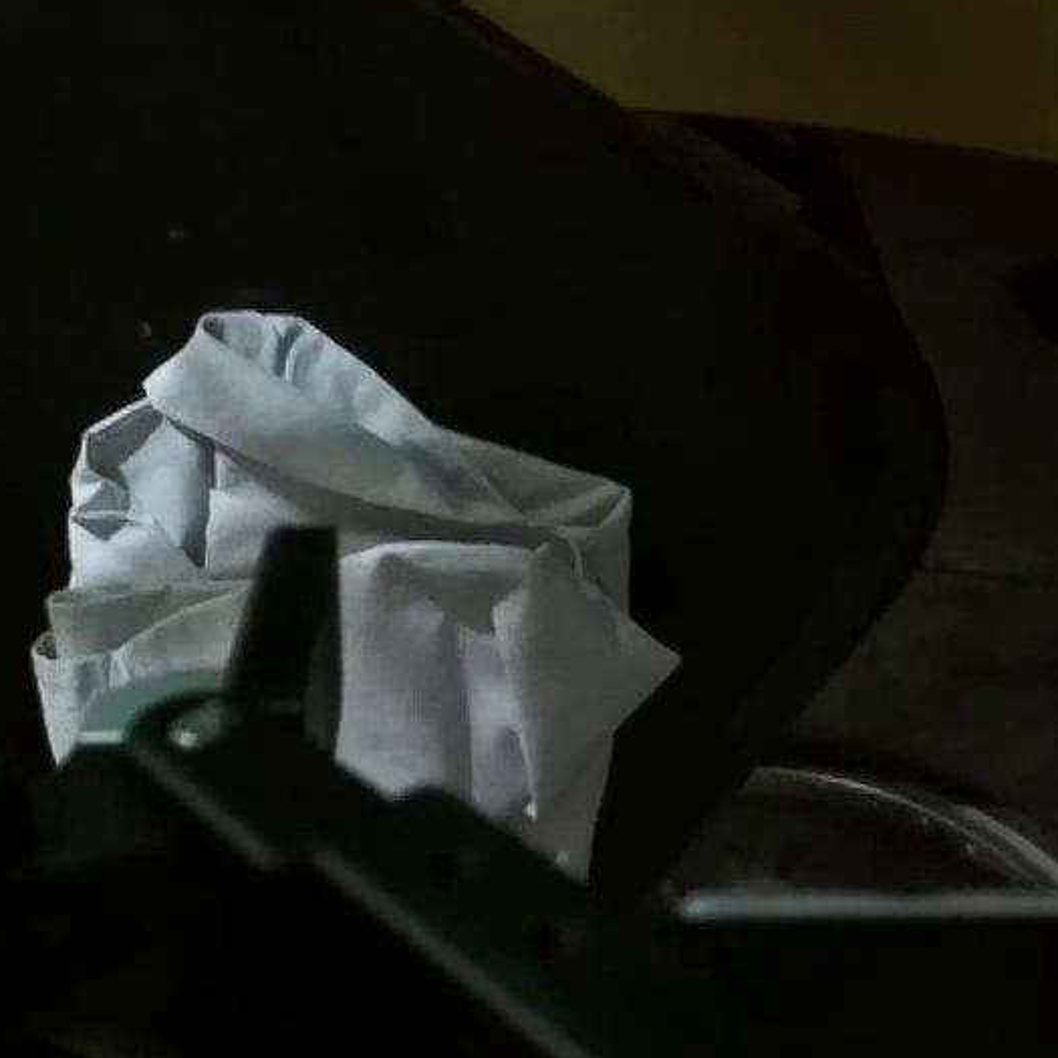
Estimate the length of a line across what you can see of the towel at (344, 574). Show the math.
Physical span ≈ 20.0 cm
Edge pixels: (71, 514), (662, 645)
Apparent span = √((662 − 71)² + (645 − 514)²) = 605 px
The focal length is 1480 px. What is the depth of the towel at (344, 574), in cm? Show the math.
Distance = focal length × physical span ÷ apparent span = 1480 × 20.0 ÷ 605 = 48.9 cm
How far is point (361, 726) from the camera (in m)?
0.47
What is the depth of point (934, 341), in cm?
115.1
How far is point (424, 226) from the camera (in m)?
0.47
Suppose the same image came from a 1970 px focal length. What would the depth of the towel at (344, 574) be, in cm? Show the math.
Distance = focal length × physical span ÷ apparent span = 1970 × 20.0 ÷ 605 = 65.1 cm
